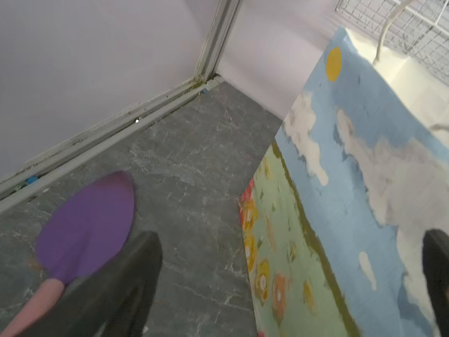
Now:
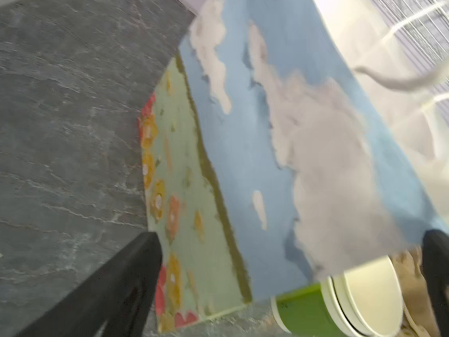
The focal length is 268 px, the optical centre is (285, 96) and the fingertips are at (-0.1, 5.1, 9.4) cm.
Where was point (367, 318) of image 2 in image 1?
out of view
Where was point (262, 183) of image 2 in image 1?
[366, 243]
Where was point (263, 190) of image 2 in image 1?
[368, 250]
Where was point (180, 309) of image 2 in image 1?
out of view
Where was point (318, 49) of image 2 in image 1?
[397, 118]
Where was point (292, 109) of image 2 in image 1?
[383, 170]
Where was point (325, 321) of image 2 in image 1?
out of view
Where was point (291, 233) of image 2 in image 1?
[402, 289]
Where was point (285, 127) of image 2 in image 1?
[379, 187]
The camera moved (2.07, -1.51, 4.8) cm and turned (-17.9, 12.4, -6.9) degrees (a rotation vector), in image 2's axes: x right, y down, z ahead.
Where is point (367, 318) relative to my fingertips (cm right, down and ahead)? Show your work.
Match in image 1: out of view, so can't triangulate
Depth by eye ≈ 25.7 cm
Right of the camera ≈ 7.9 cm
Down from the camera ≈ 20.0 cm
Offset = (right, down, depth) − fingertips = (7.9, 20.0, 25.7) − (-0.1, 5.1, 9.4) = (8.0, 14.9, 16.3) cm
Would closing now pinch that exact spot? no
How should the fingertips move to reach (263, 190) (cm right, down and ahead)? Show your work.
Match in image 1: (368, 250)
Lens distortion: small, but non-square pixels can throw off triangulation
Depth by eye ≈ 16.0 cm
Right of the camera ≈ -1.3 cm
Down from the camera ≈ 5.3 cm
Offset = (right, down, depth) − fingertips = (-1.3, 5.3, 16.0) − (-0.1, 5.1, 9.4) = (-1.2, 0.2, 6.6) cm
Would closing now pinch that exact spot? no
